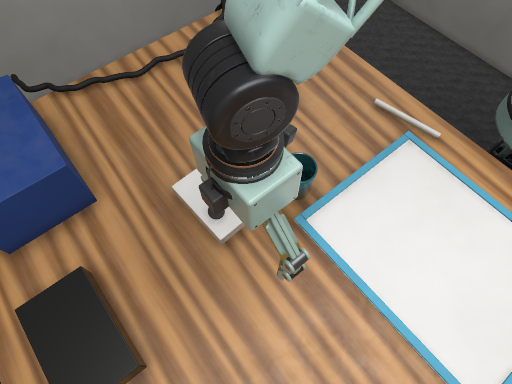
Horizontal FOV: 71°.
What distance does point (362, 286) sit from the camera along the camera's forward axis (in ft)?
2.291

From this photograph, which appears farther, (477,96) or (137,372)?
(477,96)

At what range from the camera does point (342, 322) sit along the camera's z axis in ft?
2.227

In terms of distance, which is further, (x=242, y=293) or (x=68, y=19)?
(x=68, y=19)

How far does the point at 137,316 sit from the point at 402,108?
80.1 centimetres

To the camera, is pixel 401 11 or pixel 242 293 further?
pixel 401 11

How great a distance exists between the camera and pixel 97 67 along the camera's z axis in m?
1.967

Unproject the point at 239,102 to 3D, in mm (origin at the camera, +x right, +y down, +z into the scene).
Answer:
(-13, -69, 275)

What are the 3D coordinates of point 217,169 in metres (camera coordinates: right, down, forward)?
(-0.041, -0.024, 0.377)

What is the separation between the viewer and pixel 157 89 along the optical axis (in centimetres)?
95.9

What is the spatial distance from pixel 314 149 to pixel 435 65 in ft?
5.158

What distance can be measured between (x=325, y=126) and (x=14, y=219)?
0.708m

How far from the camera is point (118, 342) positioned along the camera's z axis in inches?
24.17

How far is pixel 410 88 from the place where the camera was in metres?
1.937

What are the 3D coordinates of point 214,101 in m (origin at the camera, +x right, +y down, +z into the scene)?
(-0.032, -0.071, 0.278)

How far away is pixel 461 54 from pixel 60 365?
2374 millimetres

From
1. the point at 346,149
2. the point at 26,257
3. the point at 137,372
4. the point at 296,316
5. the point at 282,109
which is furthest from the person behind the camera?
the point at 346,149

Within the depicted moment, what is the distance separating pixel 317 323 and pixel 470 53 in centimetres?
207.8

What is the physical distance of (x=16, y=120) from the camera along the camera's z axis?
2.349 ft

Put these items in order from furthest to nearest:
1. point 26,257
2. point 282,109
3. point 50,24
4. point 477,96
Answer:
point 477,96 > point 50,24 > point 26,257 > point 282,109

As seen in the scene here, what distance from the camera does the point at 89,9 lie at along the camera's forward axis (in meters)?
1.722

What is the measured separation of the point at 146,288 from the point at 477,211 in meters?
0.722

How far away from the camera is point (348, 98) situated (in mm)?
947
